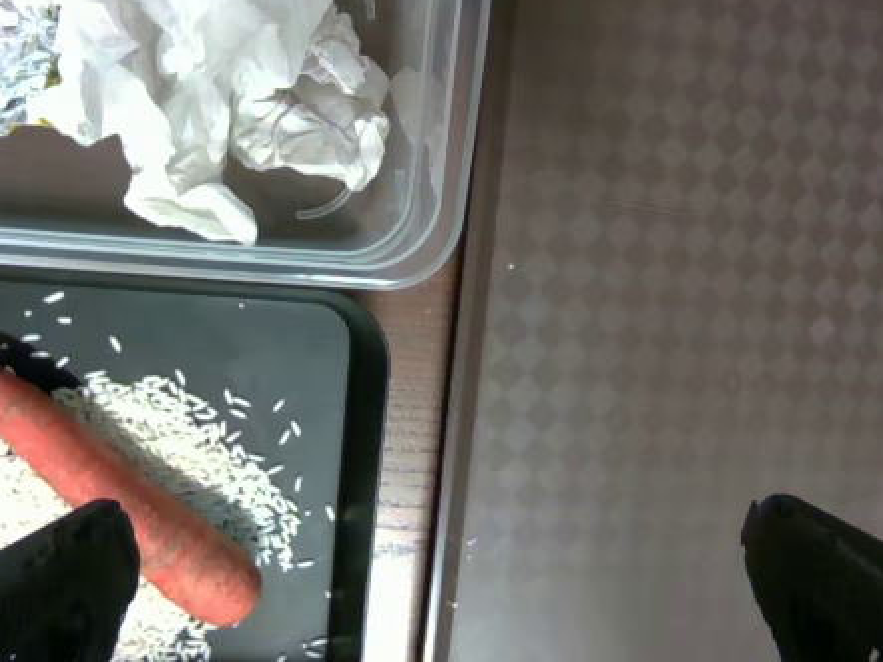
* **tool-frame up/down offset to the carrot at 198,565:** Down 0.109 metres
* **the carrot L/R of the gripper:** Left
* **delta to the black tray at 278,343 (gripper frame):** Left 0.060 metres; down 0.051 metres; forward 0.145 metres
